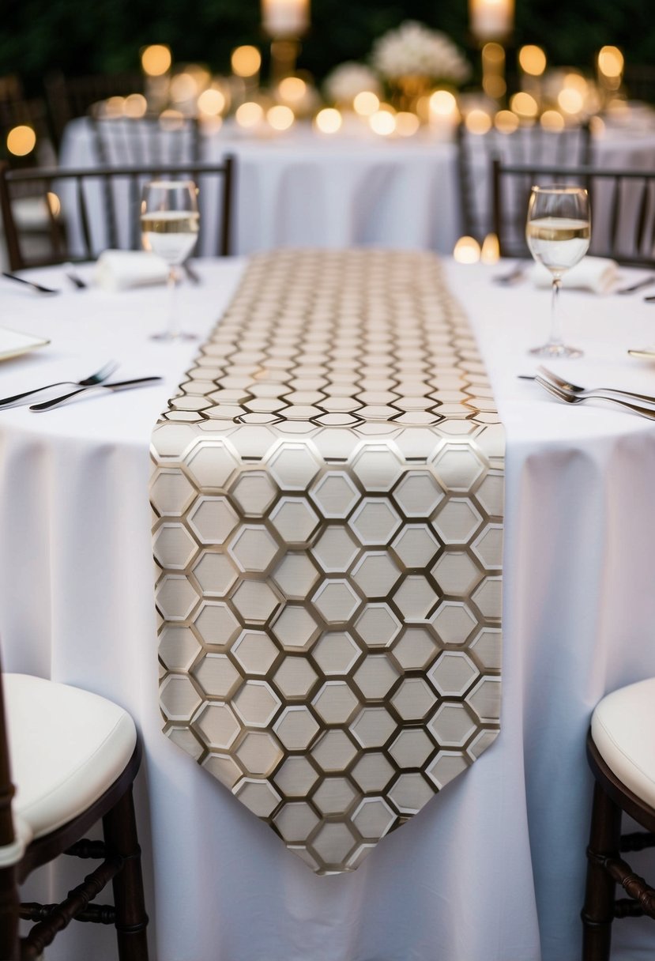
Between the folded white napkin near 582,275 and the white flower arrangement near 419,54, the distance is two hundred sixteen centimetres.
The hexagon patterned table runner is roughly thirty-eight centimetres across.
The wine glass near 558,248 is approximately seven centimetres in width.
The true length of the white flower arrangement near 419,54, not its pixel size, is twenty-seven centimetres.
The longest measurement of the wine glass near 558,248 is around twenty-one centimetres.
